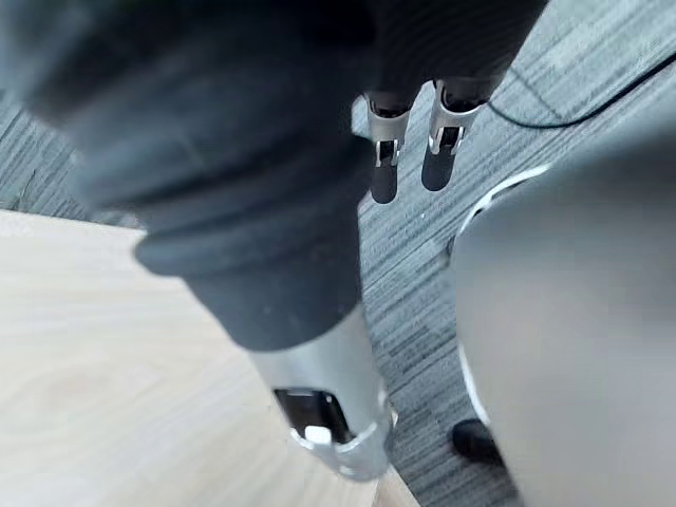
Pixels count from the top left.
> What's the distance from my viewpoint to point (154,313)?
A) 36.9 cm B) 19.0 cm C) 9.8 cm
A
> Point (438,152) and point (265,411): which of them is farther from the lens?
A) point (265,411) B) point (438,152)
A
> Assess if point (393,150) is at a larger distance from the camera than point (258,446).
A) No B) Yes
A
> Need depth of point (459,154) from the camera.
A) 19.3 cm B) 33.0 cm C) 11.3 cm D) 56.5 cm
D
> Less than 5 cm from the camera: is that where point (587,287) is?
A) Yes B) No
B
> Estimate the true distance between point (265,411) and point (438,152).
A) 20.8 cm B) 36.9 cm
B
> What's the spatial distance between point (154,313) and point (393,150)?
A) 31.9 cm B) 16.2 cm
A
